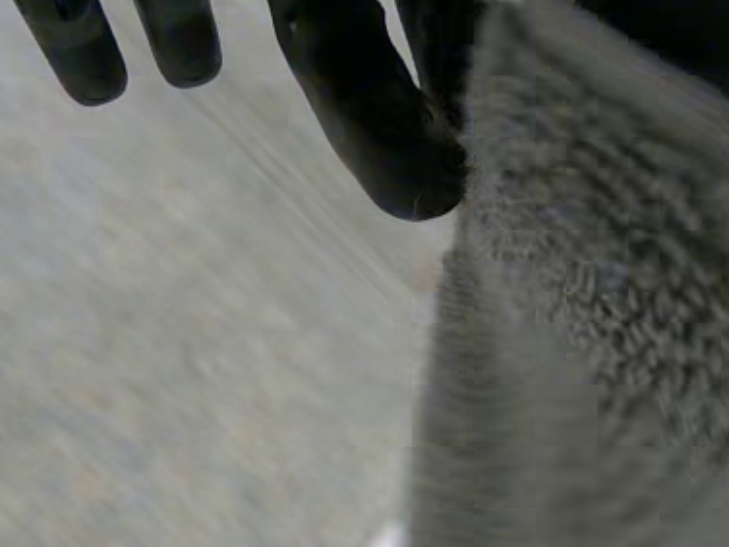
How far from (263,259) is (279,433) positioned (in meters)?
0.14

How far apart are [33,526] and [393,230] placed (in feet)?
1.18

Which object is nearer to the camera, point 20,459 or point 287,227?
point 20,459

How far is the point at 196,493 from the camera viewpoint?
0.57 metres

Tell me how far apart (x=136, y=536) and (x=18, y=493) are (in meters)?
0.09

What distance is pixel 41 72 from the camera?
23.95 inches

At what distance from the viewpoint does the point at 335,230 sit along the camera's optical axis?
657 mm

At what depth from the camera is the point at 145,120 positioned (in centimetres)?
62.6

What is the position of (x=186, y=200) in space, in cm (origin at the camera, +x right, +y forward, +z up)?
(-14.2, 62.1, 5.9)

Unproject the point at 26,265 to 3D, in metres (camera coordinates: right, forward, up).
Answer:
(-0.247, 0.570, 0.005)

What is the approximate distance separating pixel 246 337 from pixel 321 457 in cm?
11.3

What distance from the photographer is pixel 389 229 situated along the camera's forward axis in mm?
673

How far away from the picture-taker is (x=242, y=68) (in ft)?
2.18

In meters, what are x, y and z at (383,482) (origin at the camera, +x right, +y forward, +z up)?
(0.016, 0.616, -0.171)

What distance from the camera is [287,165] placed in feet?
2.15

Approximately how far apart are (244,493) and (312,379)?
0.10 metres

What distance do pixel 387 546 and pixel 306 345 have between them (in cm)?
17.1

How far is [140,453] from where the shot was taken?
0.56 m

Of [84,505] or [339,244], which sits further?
[339,244]

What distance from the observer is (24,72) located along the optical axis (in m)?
0.60
